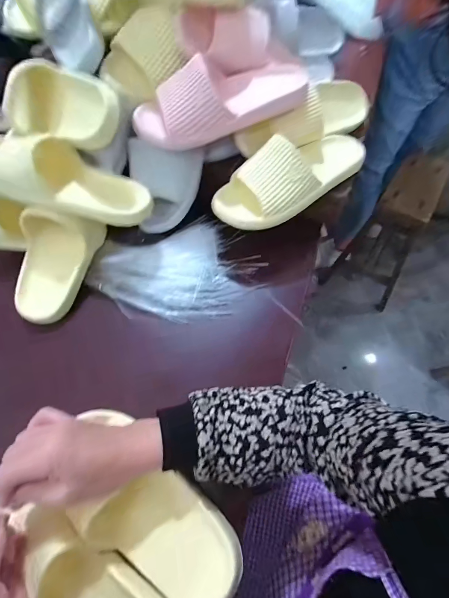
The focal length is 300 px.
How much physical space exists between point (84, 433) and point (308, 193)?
41.9 cm

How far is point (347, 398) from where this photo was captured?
0.30 meters

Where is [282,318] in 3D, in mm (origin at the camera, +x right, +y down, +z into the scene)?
(93, 31, 479)

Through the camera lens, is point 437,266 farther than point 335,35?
Yes

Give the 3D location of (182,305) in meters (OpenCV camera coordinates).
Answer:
(-0.066, 0.010, 0.461)

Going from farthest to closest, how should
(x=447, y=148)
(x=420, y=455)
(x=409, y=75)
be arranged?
(x=447, y=148), (x=409, y=75), (x=420, y=455)

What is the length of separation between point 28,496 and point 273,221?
41.9cm

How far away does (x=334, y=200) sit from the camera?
0.50m

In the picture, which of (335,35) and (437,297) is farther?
(437,297)

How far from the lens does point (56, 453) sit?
260 mm

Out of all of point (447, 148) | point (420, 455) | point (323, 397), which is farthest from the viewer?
point (447, 148)

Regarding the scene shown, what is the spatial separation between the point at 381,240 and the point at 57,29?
49.02 inches

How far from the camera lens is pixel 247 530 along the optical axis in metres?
0.49

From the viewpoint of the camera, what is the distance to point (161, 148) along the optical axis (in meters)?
0.46

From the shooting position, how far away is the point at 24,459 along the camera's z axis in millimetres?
260

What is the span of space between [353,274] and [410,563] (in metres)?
1.23

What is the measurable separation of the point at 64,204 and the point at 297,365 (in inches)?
38.05

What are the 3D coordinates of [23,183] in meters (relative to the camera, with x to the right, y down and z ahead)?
(-0.293, -0.169, 0.431)

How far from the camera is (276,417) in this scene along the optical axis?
322 mm

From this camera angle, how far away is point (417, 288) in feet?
4.68

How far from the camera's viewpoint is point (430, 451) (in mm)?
196

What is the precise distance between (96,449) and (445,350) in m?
1.39
